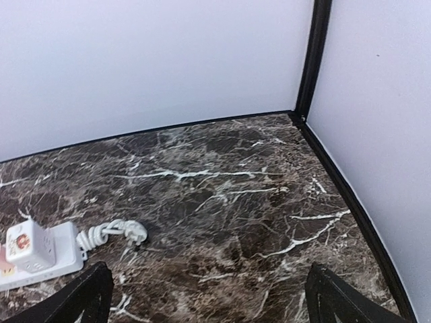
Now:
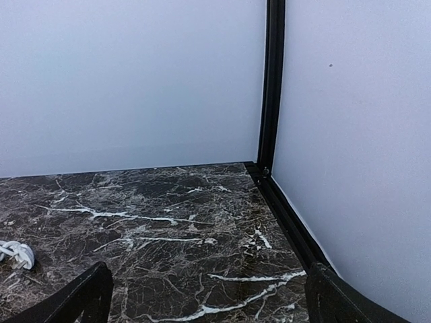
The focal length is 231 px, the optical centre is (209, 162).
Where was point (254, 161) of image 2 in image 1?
[292, 109]
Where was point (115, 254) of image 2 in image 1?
[216, 210]
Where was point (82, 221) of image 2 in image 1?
[170, 185]
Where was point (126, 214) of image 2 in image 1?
[208, 172]
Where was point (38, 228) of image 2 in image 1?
[128, 199]
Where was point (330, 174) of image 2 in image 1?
[365, 137]
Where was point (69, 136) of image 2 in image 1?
[124, 101]
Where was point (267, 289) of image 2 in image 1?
[329, 223]
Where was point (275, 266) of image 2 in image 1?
[330, 206]
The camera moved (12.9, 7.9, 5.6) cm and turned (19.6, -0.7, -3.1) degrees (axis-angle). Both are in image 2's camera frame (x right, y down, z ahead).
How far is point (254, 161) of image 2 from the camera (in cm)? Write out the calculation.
In image 1: (292, 109)
Lens distortion: too large to triangulate
Estimated depth ≈ 54.6 cm
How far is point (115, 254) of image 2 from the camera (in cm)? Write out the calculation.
In image 1: (216, 210)
Lens distortion: too large to triangulate
Estimated depth ≈ 26.7 cm
